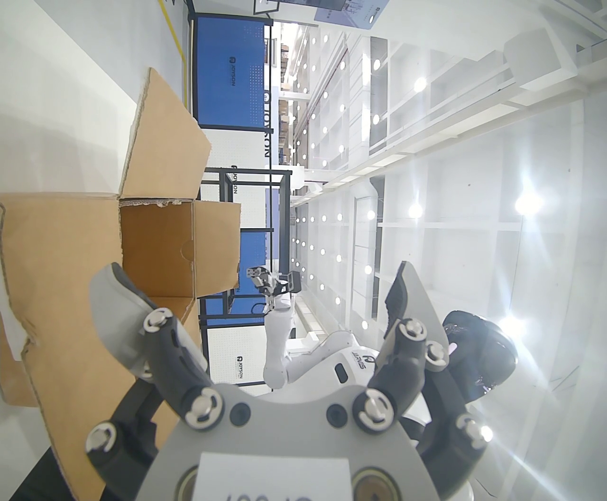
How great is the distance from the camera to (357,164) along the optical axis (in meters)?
6.07

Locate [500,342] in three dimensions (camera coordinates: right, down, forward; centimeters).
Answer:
(50.5, 21.1, 51.4)

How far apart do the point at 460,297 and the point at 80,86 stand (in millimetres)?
5118

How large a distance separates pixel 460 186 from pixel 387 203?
1.66 m

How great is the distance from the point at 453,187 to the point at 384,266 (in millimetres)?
2225

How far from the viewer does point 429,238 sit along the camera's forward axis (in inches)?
178.69

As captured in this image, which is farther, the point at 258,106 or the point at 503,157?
the point at 503,157

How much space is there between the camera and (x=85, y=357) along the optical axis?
0.15 metres

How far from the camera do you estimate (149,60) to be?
1.78 m

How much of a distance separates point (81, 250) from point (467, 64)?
5.50 metres

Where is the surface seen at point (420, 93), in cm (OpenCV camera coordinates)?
(257.2, -317.3, 427.1)

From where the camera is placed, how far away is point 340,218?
7.00 metres

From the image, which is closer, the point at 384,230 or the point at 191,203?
the point at 191,203

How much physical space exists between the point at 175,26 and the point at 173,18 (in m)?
0.07

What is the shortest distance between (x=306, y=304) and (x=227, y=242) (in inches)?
304.64

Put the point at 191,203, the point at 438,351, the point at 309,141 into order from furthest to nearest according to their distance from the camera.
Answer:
1. the point at 309,141
2. the point at 191,203
3. the point at 438,351

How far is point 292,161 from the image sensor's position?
730.1 cm

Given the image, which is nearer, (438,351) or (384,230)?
(438,351)

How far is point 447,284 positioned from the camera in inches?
165.77

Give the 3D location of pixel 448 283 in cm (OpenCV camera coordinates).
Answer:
(298.8, 54.2, 419.6)

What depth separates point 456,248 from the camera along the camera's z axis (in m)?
4.07

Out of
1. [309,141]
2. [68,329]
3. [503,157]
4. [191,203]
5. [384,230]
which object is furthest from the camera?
[309,141]

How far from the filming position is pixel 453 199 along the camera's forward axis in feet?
13.62
